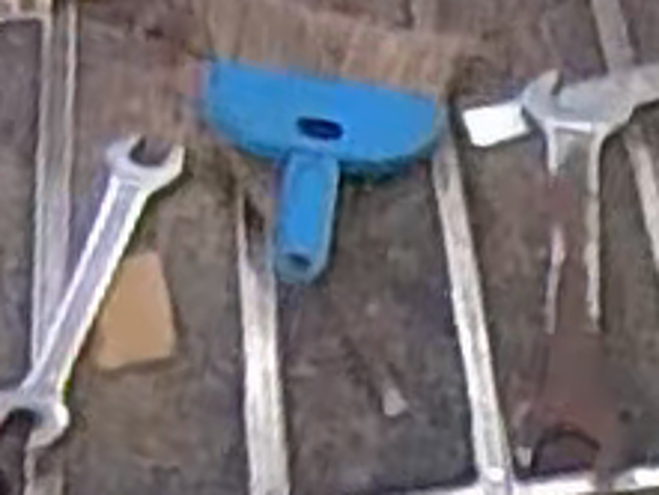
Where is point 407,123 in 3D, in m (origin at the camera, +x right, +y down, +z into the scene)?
(0.040, -0.063, 1.022)

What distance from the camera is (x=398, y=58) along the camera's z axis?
3.427 feet

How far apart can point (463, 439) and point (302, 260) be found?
0.131 meters

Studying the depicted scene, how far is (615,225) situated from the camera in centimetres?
99.3

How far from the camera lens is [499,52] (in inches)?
41.95

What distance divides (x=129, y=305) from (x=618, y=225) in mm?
244

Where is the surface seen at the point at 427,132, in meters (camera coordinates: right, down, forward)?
(0.050, -0.059, 1.024)

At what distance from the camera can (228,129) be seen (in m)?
1.028

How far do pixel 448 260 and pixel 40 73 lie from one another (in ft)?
0.853

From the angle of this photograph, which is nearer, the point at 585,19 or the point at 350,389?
the point at 350,389

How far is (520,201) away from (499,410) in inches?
5.20

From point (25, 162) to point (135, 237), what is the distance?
0.082 m

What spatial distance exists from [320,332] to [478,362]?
0.077 meters

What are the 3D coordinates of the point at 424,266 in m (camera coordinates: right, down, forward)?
(0.047, 0.010, 0.979)

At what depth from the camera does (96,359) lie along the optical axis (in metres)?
0.960

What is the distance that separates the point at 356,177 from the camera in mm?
1002

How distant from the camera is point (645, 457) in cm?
87.1

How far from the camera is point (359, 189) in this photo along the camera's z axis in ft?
3.277

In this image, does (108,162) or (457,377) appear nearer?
(457,377)

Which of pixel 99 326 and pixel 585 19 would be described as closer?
pixel 99 326

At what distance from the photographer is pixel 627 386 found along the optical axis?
908mm
